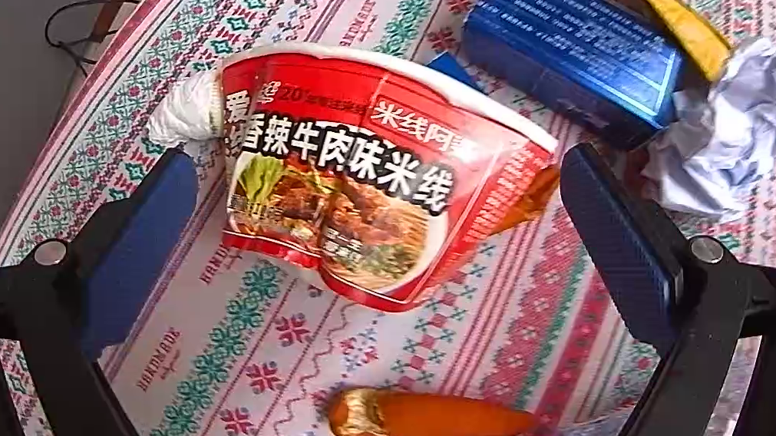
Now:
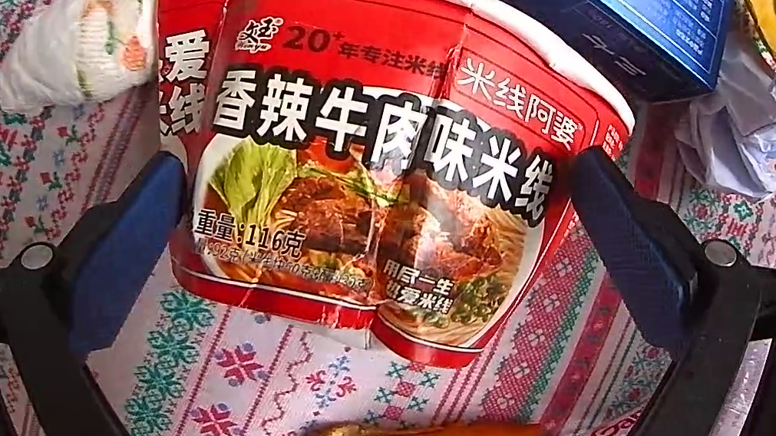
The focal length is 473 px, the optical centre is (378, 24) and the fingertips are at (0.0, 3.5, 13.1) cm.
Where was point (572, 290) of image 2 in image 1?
[559, 296]
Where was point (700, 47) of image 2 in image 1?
[645, 97]
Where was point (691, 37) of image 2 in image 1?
[636, 91]
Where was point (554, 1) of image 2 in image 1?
[530, 76]
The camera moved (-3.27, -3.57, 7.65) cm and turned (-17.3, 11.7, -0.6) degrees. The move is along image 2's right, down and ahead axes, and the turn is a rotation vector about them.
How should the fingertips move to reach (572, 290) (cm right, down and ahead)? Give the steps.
Match in image 1: (559, 296)
Lens distortion: large, but it mostly cancels out here
Without the rotation = (559, 296) rotated by (17.3, -11.7, 0.6) degrees = (439, 122)
Shift in y = 122 − 290 = -168 px
Pixels from centre = 122 − 24 = 98 px
Depth = (focal length × move down − pixels from centre × move ahead) / shift = (473 × (-3.57) − 98 × 7.65) / (-168) = (-1688.61 − 749.7) / (-168) = -2438.31 / (-168) = 14.5 cm
Right of the camera ≈ 7.2 cm
Down from the camera ≈ 9.9 cm
Offset = (right, down, depth) − fingertips = (7.2, 9.9, 14.5) − (0.0, 3.5, 13.1) = (7.2, 6.4, 1.4) cm
If I closed now, would that point be between the fingertips? no
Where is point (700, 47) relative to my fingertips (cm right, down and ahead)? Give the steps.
Match in image 1: (645, 97)
Lens distortion: too large to triangulate
Depth ≈ 14.0 cm
Right of the camera ≈ 11.4 cm
Down from the camera ≈ 0.8 cm
Offset = (right, down, depth) − fingertips = (11.4, 0.8, 14.0) − (0.0, 3.5, 13.1) = (11.4, -2.7, 0.9) cm
If I closed now, would that point be between the fingertips? no
